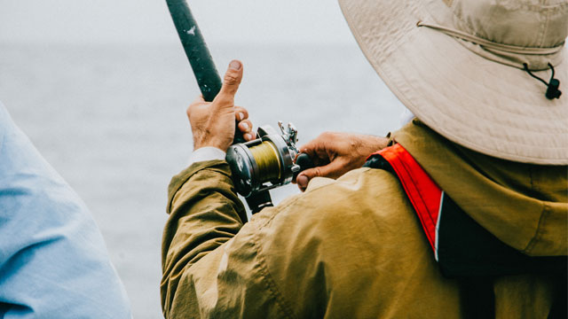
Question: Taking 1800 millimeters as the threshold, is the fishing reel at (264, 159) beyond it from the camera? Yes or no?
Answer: No

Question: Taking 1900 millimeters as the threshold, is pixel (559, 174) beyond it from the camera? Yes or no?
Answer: No

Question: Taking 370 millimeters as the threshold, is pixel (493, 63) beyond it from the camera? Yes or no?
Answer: Yes

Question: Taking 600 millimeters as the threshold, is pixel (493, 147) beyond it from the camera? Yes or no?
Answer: Yes

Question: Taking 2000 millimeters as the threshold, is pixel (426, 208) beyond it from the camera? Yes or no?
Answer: No

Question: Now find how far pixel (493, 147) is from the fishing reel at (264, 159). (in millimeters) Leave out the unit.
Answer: 386

